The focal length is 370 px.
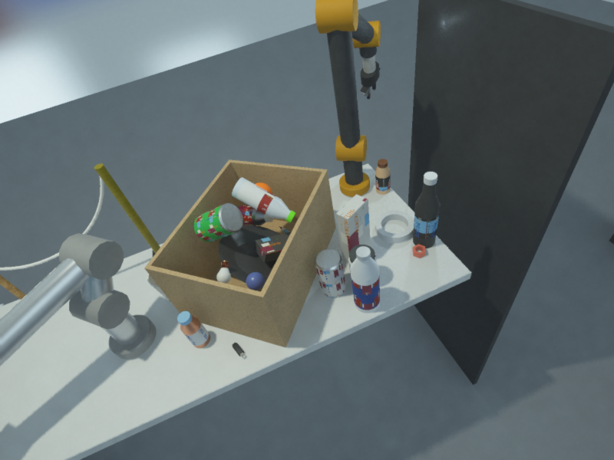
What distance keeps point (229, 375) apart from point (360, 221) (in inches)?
18.97

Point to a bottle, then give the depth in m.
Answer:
[427, 212], 0.909 m

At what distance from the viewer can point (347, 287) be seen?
96.1cm

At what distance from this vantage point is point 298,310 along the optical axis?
0.920 m

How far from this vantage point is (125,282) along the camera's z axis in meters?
1.099

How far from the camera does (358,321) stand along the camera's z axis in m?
0.890

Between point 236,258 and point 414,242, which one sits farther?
point 414,242

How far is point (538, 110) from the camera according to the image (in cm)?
78.2

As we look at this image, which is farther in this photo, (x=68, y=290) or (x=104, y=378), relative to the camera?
(x=104, y=378)

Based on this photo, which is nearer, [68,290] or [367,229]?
[68,290]

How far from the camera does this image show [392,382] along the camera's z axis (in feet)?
5.576

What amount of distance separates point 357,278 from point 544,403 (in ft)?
4.289

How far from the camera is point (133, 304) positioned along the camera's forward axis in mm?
1036

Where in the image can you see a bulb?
(224,273)

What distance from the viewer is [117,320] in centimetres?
83.4

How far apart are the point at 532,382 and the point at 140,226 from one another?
169.8 cm

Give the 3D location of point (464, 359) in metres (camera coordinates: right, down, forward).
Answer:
(0.692, 0.571, 1.616)

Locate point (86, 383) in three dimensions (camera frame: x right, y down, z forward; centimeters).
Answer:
(-53.5, 37.3, 89.3)

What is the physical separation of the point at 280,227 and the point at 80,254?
54.4 centimetres
